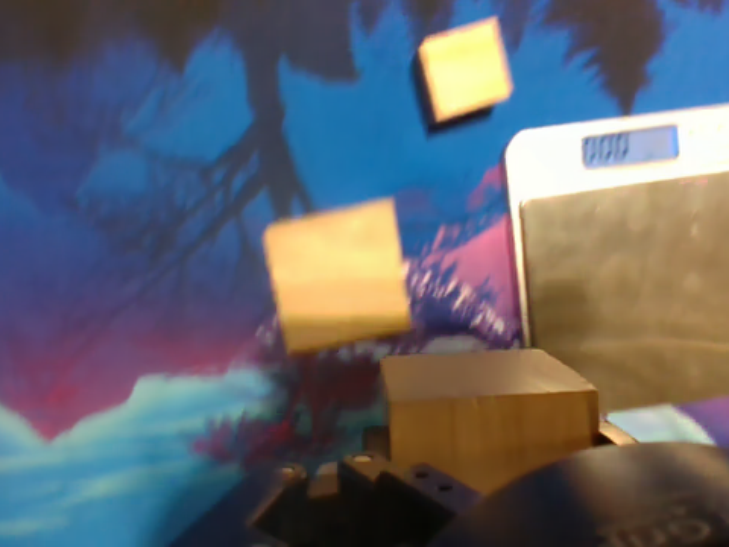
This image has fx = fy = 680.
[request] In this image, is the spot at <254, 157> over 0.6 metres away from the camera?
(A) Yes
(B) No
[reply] (B) No
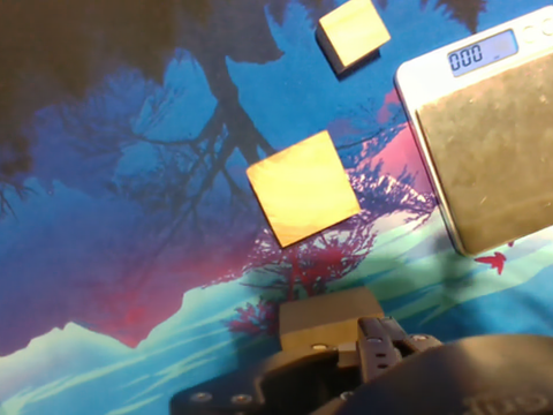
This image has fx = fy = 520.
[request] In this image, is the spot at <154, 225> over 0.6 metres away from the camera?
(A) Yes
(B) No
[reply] (B) No
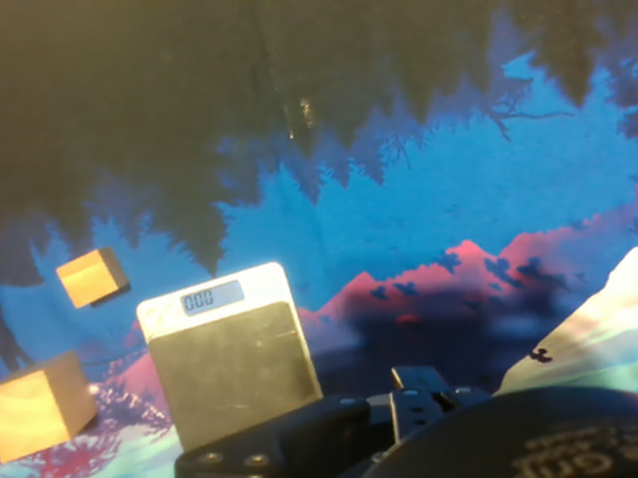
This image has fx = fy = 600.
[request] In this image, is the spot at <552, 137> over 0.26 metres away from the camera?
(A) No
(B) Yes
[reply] (B) Yes
